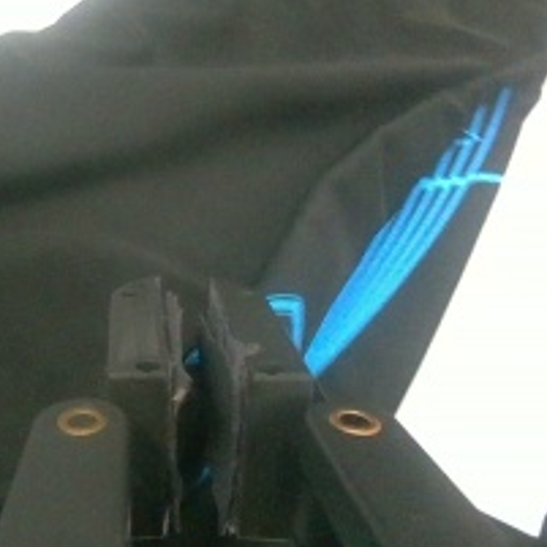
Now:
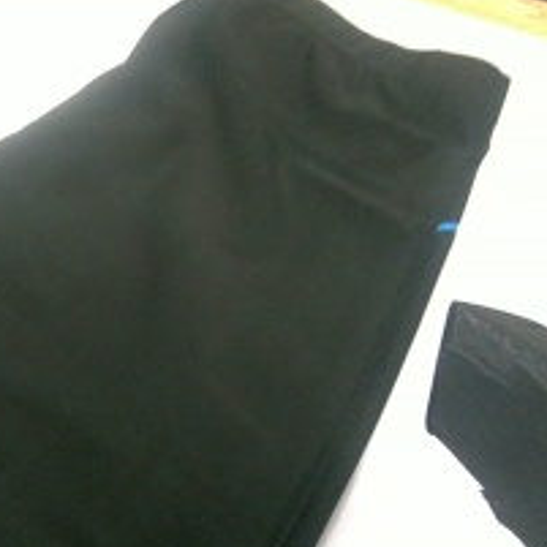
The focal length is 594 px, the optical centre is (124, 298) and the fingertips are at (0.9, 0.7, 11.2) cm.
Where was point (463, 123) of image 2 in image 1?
[537, 25]
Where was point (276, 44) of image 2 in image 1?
out of view
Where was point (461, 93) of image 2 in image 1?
out of view
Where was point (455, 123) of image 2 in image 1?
[529, 24]
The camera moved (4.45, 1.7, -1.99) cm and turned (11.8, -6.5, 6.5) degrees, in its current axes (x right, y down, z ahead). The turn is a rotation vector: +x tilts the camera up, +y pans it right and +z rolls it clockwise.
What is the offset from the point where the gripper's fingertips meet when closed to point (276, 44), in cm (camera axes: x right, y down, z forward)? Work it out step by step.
Same point in image 1: out of view, so can't triangulate
Estimated depth ≈ 31.3 cm
Right of the camera = (x - centre x) × depth / focal length = (276 - 124) × 31.3 / 594 = 8.0 cm
Down from the camera = (y - centre y) × depth / focal length = (44 - 298) × 31.3 / 594 = -13.4 cm
From the fingertips = (right, down, depth) - fingertips = (8.0, -13.4, 31.3) - (0.9, 0.7, 11.2) = (7.1, -14.1, 20.1) cm
Between the fingers? no
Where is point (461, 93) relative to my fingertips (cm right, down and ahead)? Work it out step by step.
Same point in image 1: out of view, so can't triangulate
Estimated depth ≈ 27.4 cm
Right of the camera ≈ 15.7 cm
Down from the camera ≈ -9.5 cm
From the fingertips = (right, down, depth) - fingertips = (15.7, -9.5, 27.4) - (0.9, 0.7, 11.2) = (14.8, -10.2, 16.2) cm
Between the fingers? no
